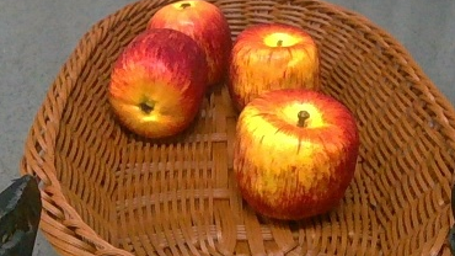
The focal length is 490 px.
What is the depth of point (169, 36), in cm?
33.7
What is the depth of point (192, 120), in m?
0.340
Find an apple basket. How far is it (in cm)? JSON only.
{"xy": [149, 217], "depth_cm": 28.0}
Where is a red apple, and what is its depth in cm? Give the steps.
Pixel: (274, 54)
Opposite edges: (229, 73), (316, 47)
Apparent span = √((316 - 229)² + (73 - 47)²) = 91 px
Real span ≈ 6.3 cm
Depth = focal length · real span / apparent span = 490 · 6.3 / 91 = 33.9 cm
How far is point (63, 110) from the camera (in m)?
0.285
